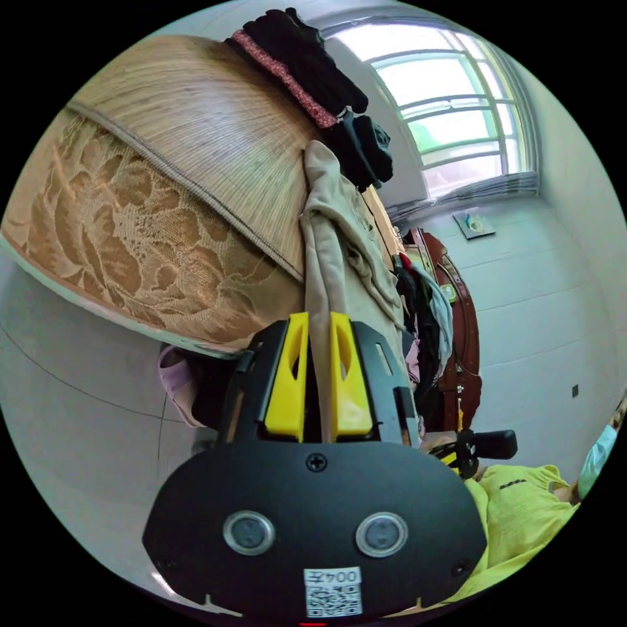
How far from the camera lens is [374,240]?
0.744 m

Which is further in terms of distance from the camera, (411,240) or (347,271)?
(411,240)

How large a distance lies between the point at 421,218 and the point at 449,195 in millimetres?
637

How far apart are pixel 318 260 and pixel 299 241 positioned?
0.042 m

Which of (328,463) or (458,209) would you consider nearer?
(328,463)

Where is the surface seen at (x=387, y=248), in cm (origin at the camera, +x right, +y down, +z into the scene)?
(50.1, -48.9, 116.4)

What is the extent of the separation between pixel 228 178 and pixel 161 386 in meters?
0.686

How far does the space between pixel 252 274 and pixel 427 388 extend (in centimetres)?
125.8

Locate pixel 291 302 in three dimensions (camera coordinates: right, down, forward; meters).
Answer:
(-0.031, -0.022, 0.242)

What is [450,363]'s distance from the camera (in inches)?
57.93

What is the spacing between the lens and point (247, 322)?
0.235m

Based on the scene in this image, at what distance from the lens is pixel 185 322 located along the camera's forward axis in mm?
203

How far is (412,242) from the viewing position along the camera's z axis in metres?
2.341

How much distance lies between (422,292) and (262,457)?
1.343m

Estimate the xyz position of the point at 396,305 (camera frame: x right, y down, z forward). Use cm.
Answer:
(32.0, -5.3, 68.7)

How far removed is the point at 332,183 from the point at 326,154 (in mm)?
132

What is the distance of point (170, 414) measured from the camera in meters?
0.493

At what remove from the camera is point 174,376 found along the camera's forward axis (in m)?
0.501

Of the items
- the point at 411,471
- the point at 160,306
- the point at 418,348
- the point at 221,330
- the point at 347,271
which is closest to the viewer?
the point at 411,471

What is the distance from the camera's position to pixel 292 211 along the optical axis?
0.826 feet

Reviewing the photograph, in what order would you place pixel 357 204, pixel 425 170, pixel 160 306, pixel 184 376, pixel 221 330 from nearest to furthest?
1. pixel 160 306
2. pixel 221 330
3. pixel 184 376
4. pixel 357 204
5. pixel 425 170

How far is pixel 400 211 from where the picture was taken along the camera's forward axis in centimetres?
249.2

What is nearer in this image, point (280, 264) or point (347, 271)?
point (280, 264)
